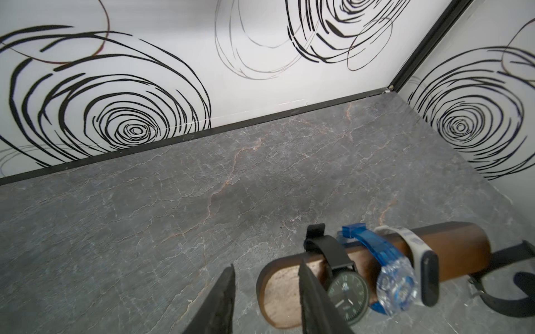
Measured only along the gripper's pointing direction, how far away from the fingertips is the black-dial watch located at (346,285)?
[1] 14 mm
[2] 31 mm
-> 2
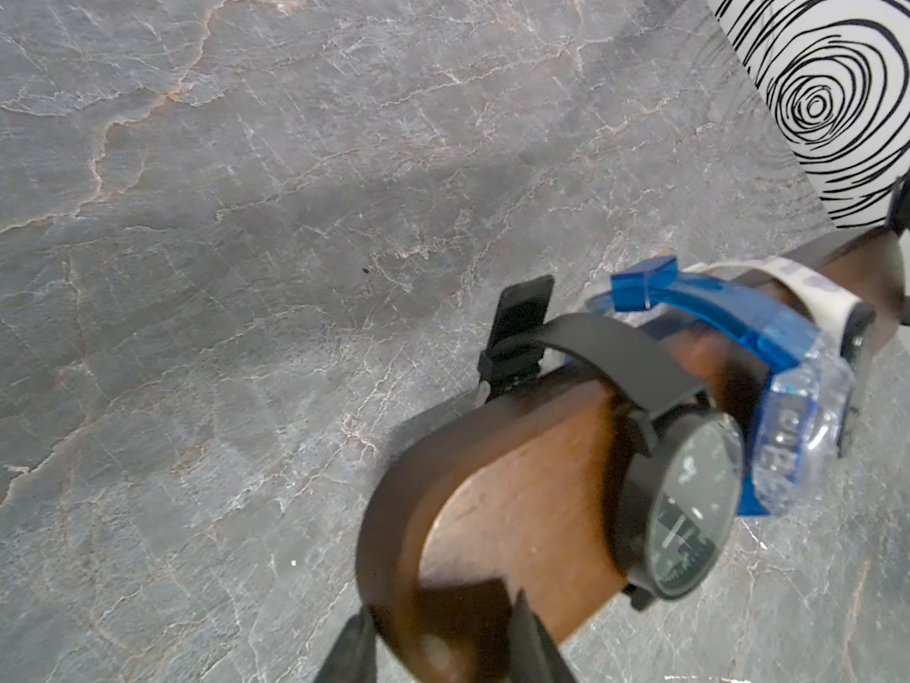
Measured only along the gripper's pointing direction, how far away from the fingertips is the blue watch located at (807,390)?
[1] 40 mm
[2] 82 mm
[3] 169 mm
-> 1
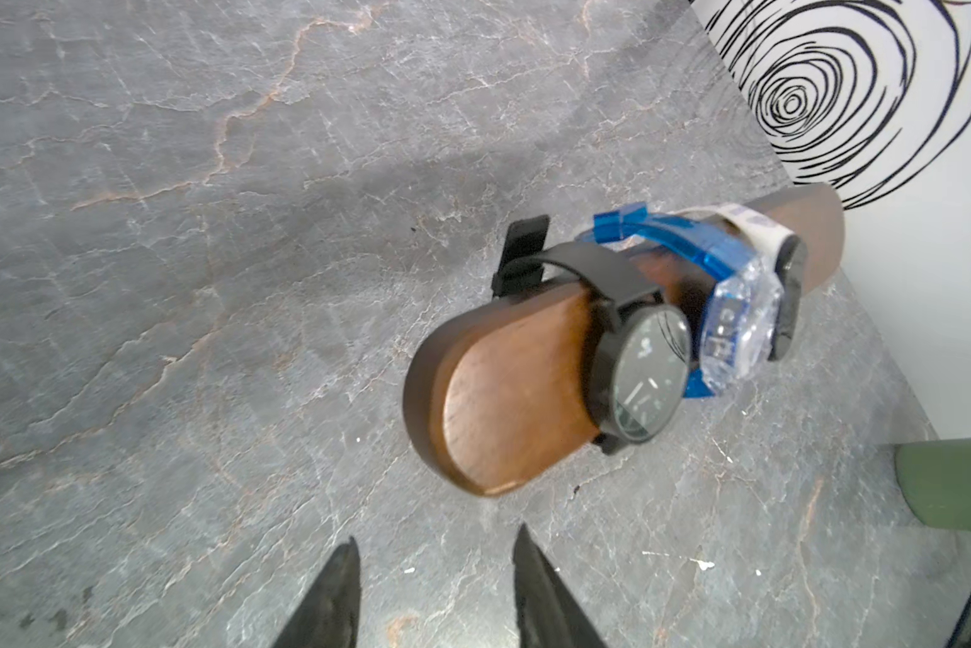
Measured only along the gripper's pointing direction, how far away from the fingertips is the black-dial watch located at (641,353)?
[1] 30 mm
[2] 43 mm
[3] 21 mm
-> 2
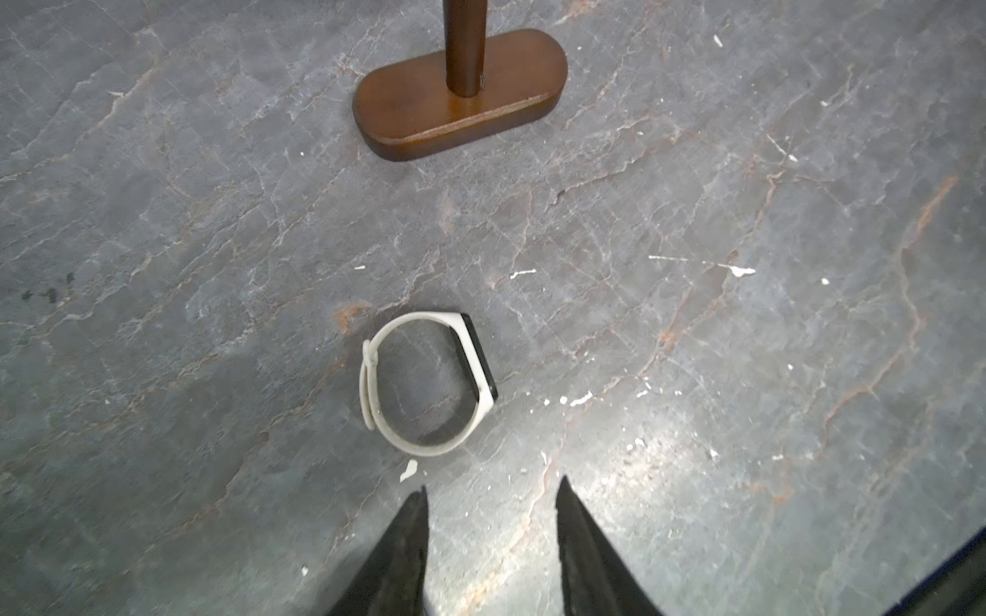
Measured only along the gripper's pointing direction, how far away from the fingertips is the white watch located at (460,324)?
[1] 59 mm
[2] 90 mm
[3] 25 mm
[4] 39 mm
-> 2
